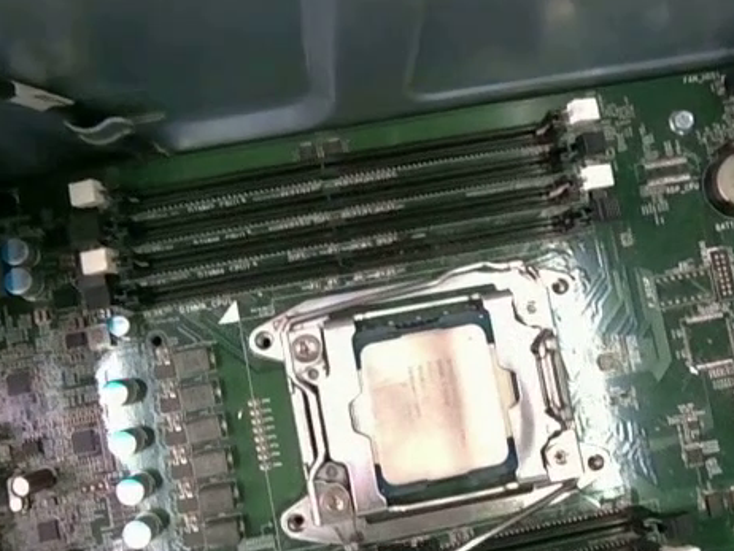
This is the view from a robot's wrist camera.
the cpu @ (428, 407) depth value	18.5 centimetres.
viewer distance to pixel (677, 312)	20.1 centimetres.
distance between pixel (577, 315) and the cpu @ (428, 407)	5.7 centimetres.
spatial distance pixel (340, 202) to pixel (332, 399)	6.0 centimetres.
pixel (129, 345) distance from viewpoint	19.1 centimetres.
pixel (332, 399) distance from lens	18.6 centimetres.
camera-to-pixel (340, 202) distance	19.7 centimetres.
pixel (32, 253) depth from viewpoint	19.0 centimetres.
